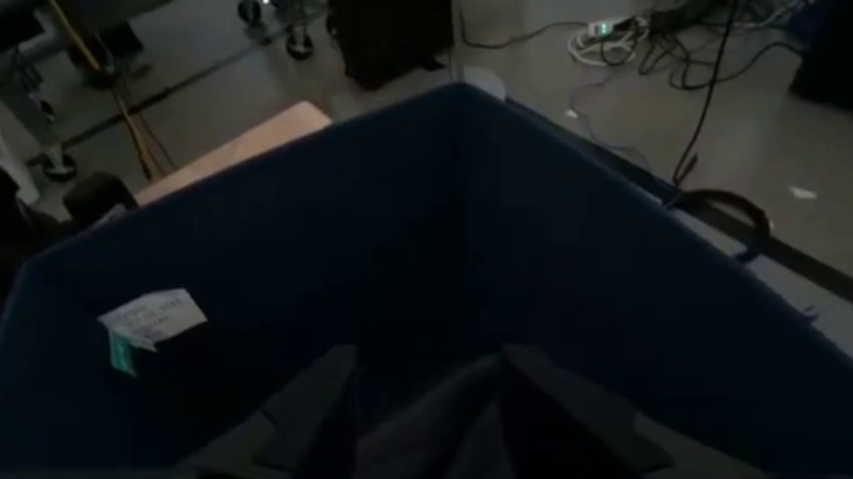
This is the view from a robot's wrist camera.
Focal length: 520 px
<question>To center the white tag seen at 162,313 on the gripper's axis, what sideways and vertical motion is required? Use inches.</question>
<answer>5.5 inches to the left, then 2.8 inches down</answer>
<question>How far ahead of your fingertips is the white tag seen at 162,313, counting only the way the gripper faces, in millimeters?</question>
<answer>184 millimeters</answer>
